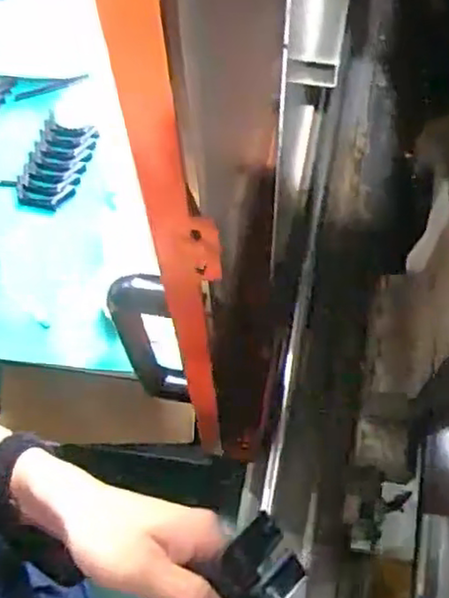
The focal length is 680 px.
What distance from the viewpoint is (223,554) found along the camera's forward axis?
390mm

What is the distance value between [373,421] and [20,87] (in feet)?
2.737

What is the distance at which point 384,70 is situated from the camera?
82.7 cm

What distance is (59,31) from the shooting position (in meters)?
1.112

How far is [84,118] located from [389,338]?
0.691 meters

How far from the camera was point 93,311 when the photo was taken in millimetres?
948

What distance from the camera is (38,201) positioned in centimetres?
102.2

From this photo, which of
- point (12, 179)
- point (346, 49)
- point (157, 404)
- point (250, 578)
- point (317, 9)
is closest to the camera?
point (250, 578)

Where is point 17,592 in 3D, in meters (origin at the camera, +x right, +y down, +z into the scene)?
(-0.134, 0.191, 0.455)

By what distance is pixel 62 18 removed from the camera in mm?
1114

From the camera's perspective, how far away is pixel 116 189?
101.8 cm

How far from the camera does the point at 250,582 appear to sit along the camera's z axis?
0.384m

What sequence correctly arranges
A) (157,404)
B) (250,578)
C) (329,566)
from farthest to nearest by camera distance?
(157,404) > (329,566) > (250,578)

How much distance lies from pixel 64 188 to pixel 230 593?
76.5 centimetres

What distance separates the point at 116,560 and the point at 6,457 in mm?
101

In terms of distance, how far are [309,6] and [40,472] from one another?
0.406m

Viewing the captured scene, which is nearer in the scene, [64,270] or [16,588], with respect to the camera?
[16,588]

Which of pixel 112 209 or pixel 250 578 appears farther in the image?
pixel 112 209

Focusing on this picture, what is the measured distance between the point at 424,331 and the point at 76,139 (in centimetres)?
69.7

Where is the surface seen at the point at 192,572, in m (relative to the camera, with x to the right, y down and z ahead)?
(-0.017, 0.149, 0.378)

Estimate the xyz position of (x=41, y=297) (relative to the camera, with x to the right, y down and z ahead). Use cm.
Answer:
(-25.4, -0.3, 95.6)

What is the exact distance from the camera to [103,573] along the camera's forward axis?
37.9cm

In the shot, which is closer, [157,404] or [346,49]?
[346,49]
